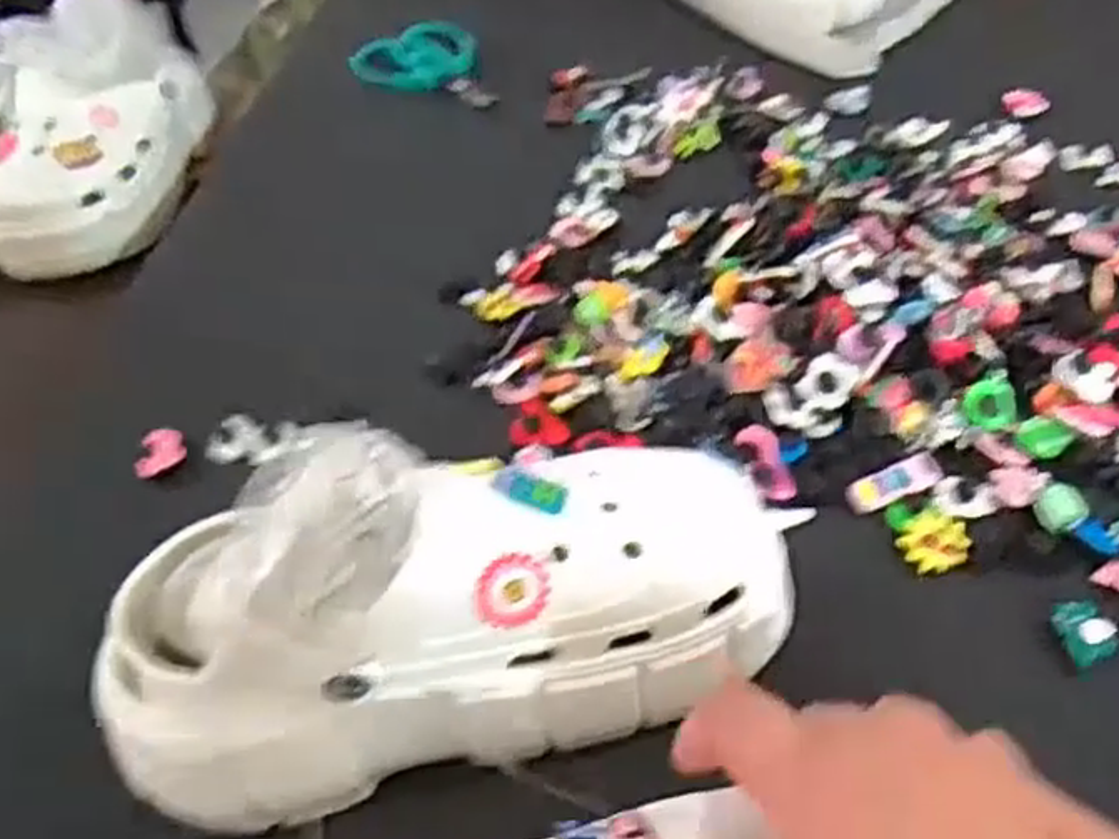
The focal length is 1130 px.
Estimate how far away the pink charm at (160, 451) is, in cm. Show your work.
Opposite edges: (137, 458), (187, 458)
Actual size ≈ 2.5 cm
Size in the image = 187 - 137 = 50 px
Distance from the camera = focal length * actual size / size in the image = 1130 * 2.5 / 50 = 56.5 cm
